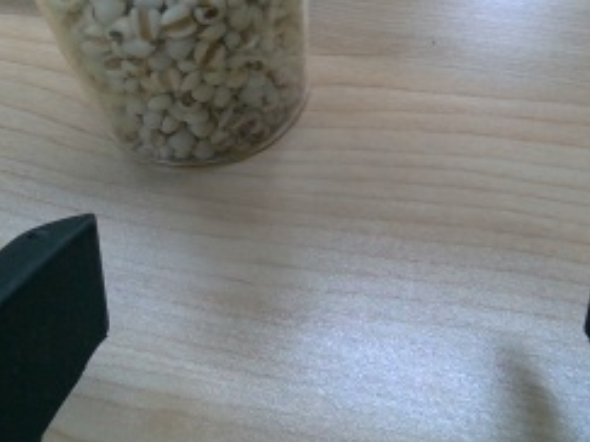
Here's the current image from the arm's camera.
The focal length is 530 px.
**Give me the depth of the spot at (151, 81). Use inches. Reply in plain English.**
Relative to the camera, the spot at (151, 81) sits at a depth of 4.7 inches.

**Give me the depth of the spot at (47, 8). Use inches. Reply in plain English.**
Relative to the camera, the spot at (47, 8) sits at a depth of 4.5 inches.

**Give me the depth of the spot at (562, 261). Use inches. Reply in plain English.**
Relative to the camera, the spot at (562, 261) sits at a depth of 4.9 inches.

